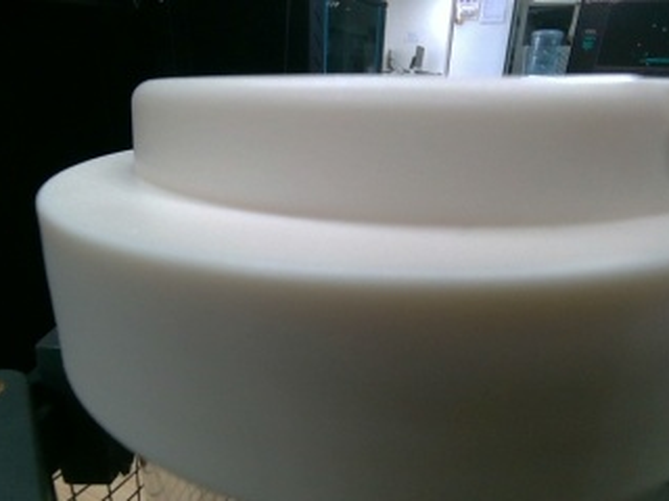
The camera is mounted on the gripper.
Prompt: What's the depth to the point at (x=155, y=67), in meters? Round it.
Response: I'd estimate 1.23m.

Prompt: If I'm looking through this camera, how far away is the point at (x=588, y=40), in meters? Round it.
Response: 1.51m, roughly.

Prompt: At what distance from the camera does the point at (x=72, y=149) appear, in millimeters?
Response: Somewhere near 1106mm.

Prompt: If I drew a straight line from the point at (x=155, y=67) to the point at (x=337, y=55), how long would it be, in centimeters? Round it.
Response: Around 58cm, point to point.

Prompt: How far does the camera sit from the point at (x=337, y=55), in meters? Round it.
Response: Estimated at 1.49m.

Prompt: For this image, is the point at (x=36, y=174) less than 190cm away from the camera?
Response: Yes.

